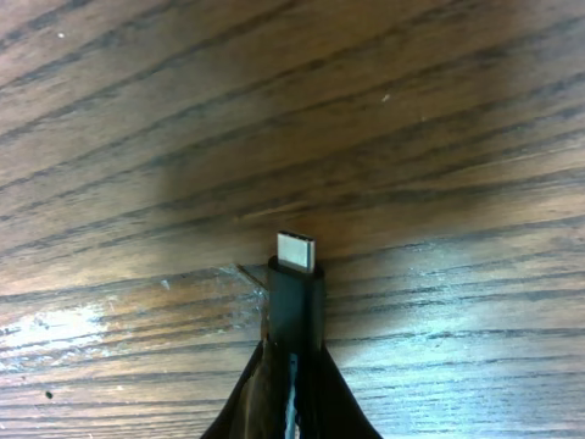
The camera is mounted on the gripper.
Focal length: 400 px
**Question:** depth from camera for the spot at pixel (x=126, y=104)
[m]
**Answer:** 0.076

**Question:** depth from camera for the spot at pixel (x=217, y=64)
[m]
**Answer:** 0.070

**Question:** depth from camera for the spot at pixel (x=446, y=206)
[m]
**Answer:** 0.075

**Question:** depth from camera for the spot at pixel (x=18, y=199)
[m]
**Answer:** 0.089

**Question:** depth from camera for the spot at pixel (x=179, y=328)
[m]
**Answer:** 0.100

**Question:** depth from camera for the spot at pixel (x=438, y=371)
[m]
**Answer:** 0.094

